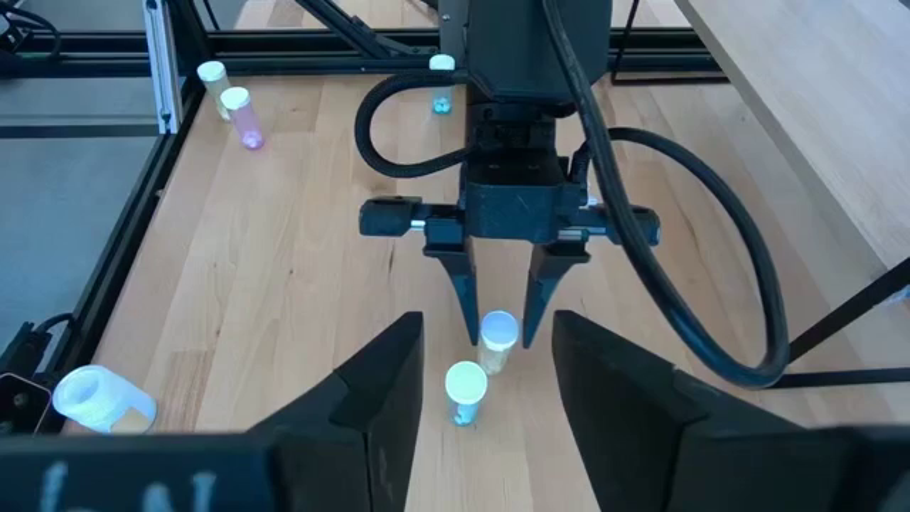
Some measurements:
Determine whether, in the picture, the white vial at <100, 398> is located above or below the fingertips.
The white vial at <100, 398> appears below the fingertips in the picture.
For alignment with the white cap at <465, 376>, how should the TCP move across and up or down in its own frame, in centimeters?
To line the gripper up with the white cap at <465, 376> in its own frame, it should move 0.4 centimeters to the left and 12.3 centimeters down.
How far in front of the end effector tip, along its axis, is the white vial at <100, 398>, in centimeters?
About 13.9 centimeters, forward only.
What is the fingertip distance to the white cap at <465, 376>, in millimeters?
About 196 millimeters straight-line.
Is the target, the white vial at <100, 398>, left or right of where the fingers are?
My answer: left.
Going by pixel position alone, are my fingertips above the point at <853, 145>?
No.
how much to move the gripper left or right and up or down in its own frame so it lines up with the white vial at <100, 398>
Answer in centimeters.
Go 23.5 centimeters to the left and 13.3 centimeters down.
